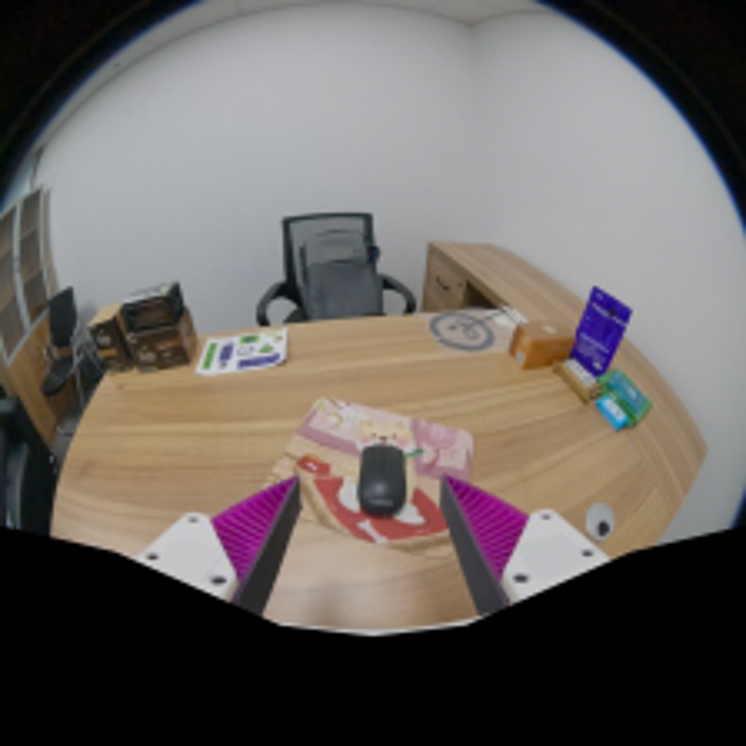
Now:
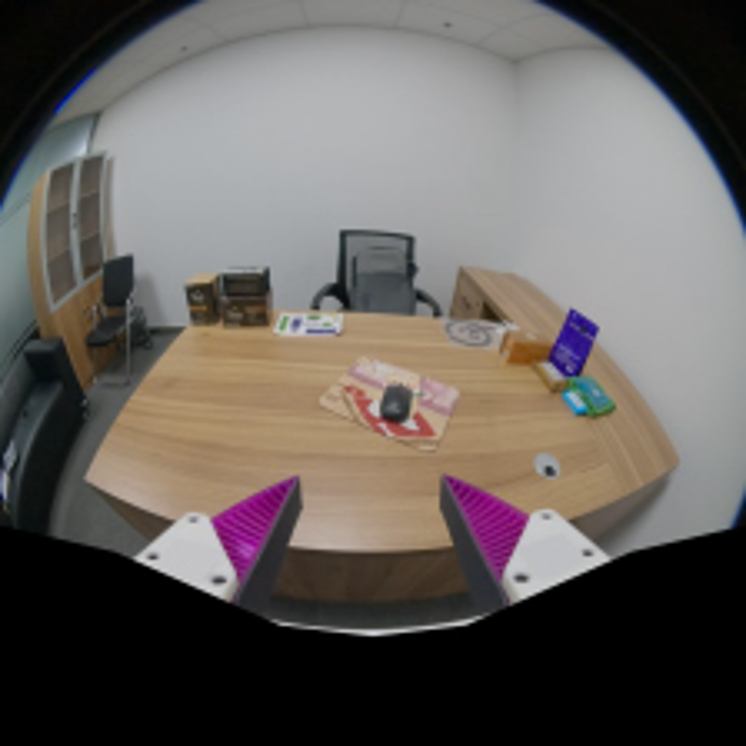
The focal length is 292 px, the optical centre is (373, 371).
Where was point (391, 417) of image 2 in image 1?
[378, 510]
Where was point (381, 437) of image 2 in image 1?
[368, 546]
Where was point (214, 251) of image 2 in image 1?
[152, 266]
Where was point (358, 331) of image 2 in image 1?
[309, 353]
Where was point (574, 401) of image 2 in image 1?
[612, 411]
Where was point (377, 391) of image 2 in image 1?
[350, 459]
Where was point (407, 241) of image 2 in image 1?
[364, 219]
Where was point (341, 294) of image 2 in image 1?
[292, 294]
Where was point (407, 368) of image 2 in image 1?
[389, 407]
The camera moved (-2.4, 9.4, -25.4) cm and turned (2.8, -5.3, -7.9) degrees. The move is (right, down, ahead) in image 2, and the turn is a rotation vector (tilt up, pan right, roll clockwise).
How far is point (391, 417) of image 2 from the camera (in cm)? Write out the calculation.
Match in image 1: (378, 510)
Lens distortion: too large to triangulate
Depth by eye ~ 56.4 cm
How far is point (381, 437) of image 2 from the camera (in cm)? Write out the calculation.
Match in image 1: (368, 546)
Lens distortion: too large to triangulate
Depth by eye ~ 53.5 cm
